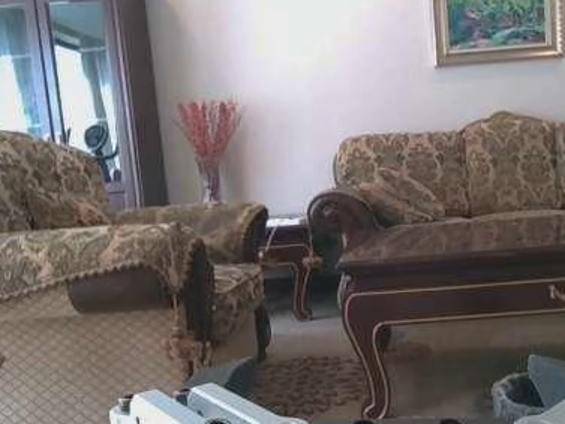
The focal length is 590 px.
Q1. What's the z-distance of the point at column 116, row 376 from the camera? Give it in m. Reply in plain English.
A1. 1.63 m.

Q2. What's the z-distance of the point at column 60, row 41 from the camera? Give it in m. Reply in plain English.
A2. 3.62 m.

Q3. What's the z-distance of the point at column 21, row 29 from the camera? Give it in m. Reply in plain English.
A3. 3.63 m.

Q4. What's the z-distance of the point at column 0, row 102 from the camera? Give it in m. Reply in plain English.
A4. 3.74 m.

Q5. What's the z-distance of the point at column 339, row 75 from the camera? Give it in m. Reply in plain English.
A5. 3.73 m.

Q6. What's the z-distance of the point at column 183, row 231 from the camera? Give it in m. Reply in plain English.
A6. 1.56 m.

